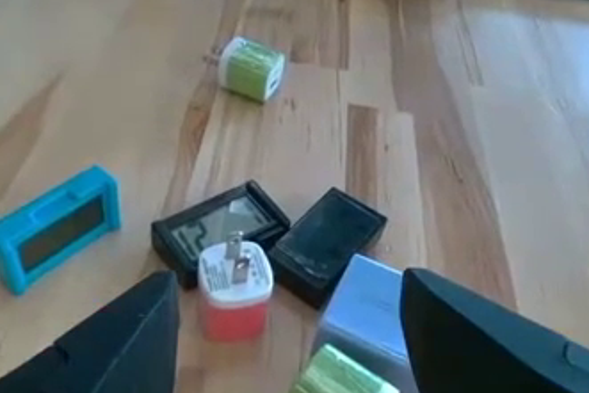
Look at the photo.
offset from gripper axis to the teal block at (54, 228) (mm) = left: 99, then down: 53
